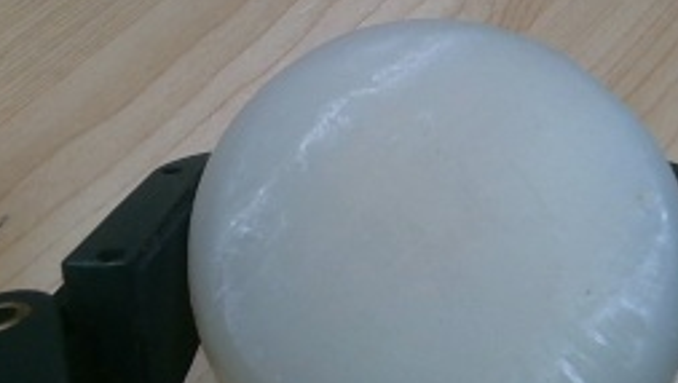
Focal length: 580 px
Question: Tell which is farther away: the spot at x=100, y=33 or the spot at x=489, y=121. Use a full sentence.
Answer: Checking the spot at x=100, y=33 against the spot at x=489, y=121, the farther from the camera turns out to be the spot at x=100, y=33.

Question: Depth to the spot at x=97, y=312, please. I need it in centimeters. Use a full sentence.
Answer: The spot at x=97, y=312 lies at roughly 6.7cm from the camera.

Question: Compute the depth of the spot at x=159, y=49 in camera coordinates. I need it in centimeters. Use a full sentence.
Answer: The range from the camera to the spot at x=159, y=49 is 16.1cm.

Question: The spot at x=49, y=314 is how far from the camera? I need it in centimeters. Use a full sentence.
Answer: The distance from the camera to the spot at x=49, y=314 is 6.5cm.

